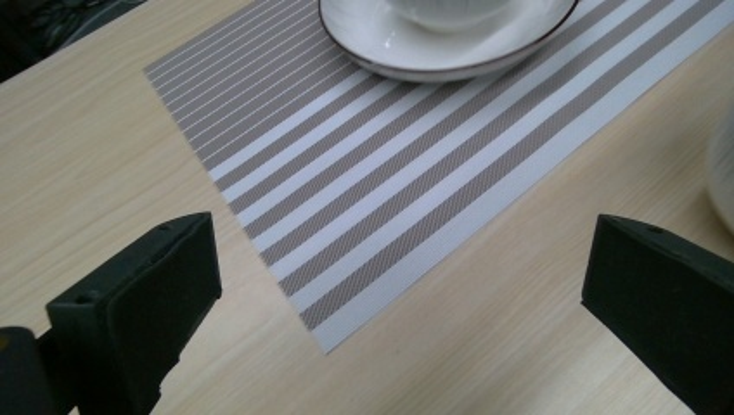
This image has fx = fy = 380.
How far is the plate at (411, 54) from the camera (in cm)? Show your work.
Physical size: about 13.7 cm
Edge pixels: (336, 41), (546, 41)
Apparent size = 546 - 336 = 210 px
Distance = focal length * physical size / apparent size = 380 * 13.7 / 210 = 24.8 cm
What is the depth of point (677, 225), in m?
0.191
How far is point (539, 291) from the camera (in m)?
0.188
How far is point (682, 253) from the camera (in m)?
0.067
